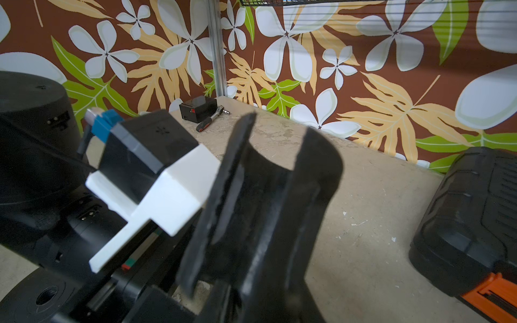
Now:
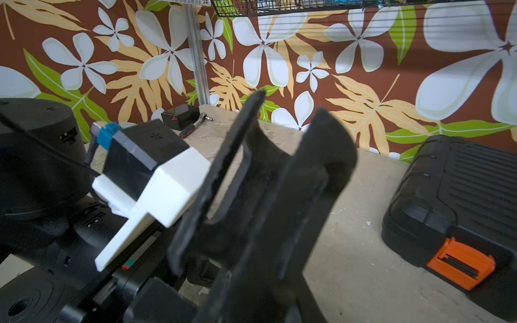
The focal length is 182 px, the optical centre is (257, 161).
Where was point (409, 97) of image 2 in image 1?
[448, 101]
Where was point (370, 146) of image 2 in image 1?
[396, 152]
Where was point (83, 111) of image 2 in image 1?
[105, 99]
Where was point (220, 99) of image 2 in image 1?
[238, 91]
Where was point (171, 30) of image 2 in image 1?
[192, 17]
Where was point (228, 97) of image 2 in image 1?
[246, 89]
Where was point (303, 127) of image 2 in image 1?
[323, 126]
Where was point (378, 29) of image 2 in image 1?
[420, 23]
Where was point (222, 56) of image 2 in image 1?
[242, 47]
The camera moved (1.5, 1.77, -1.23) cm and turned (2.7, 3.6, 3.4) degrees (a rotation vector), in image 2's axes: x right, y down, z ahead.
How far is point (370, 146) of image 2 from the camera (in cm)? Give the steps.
In image 1: (396, 152)
Lens distortion: small
Corrected for the turn = (396, 152) rotated by (-2.7, -3.6, -3.4) degrees = (378, 153)
Parallax in x = 378 - 370 = 8 px, too small to triangulate
Depth by eye ≈ 49.8 cm
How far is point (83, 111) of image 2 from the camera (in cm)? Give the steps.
In image 1: (105, 99)
Lens distortion: small
Corrected for the turn = (105, 99) rotated by (-2.7, -3.6, -3.4) degrees = (83, 115)
Parallax in y = 115 - 111 = 4 px, too small to triangulate
Depth by eye ≈ 53.4 cm
